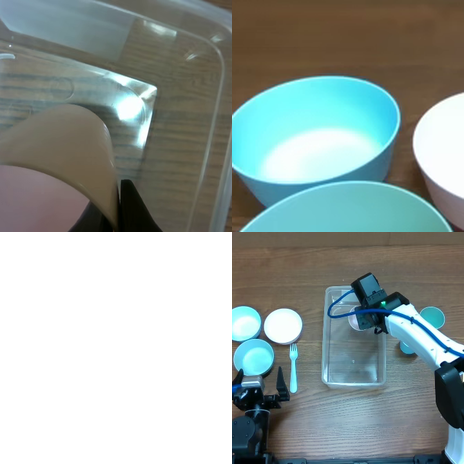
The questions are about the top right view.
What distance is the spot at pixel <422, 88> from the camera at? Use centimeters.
43
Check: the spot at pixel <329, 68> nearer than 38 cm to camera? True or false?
false
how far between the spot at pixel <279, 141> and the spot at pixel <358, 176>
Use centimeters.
11
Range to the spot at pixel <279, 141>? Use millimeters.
371
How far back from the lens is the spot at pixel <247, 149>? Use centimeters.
34
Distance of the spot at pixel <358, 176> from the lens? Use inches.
11
